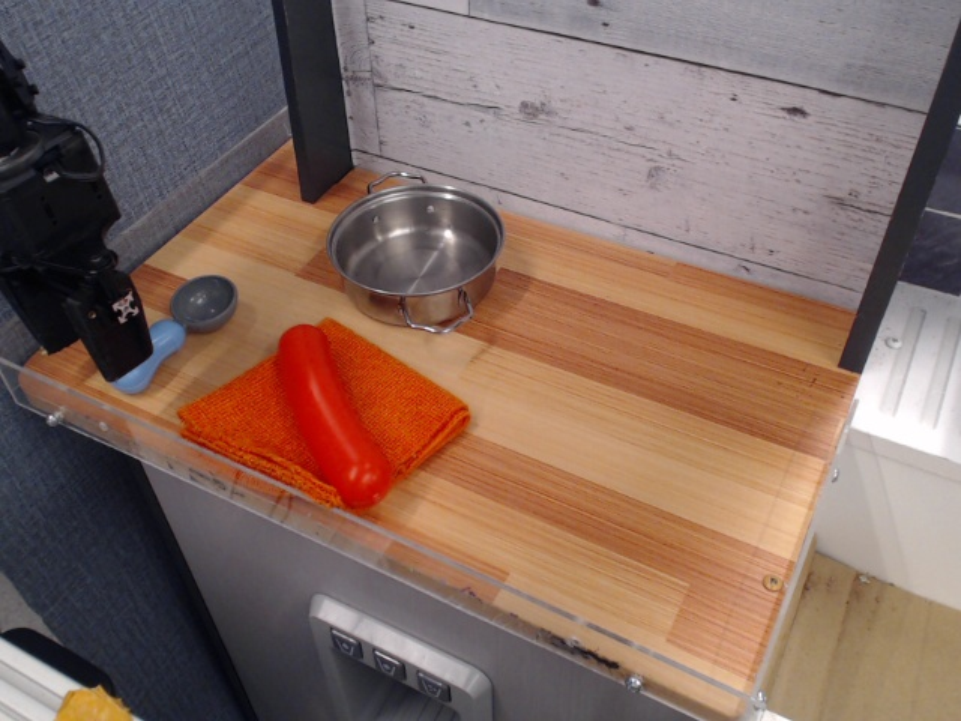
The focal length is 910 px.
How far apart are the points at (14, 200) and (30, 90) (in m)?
0.053
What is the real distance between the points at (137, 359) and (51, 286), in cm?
5.1
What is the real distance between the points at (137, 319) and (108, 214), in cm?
5.1
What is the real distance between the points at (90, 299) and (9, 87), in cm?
9.3
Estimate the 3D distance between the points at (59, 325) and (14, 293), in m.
0.029
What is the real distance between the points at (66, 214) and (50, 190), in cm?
1.3
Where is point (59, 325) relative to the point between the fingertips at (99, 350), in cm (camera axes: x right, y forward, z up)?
-2.4, 0.7, 1.3
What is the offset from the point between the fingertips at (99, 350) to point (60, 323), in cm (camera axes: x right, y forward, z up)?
-2.3, 0.8, 1.4
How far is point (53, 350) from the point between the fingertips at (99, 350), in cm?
2.9
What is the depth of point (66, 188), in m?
0.407
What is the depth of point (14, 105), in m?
0.386
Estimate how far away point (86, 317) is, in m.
0.404
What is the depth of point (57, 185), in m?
0.404
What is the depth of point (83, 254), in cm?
40.2
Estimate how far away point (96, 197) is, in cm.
42.0
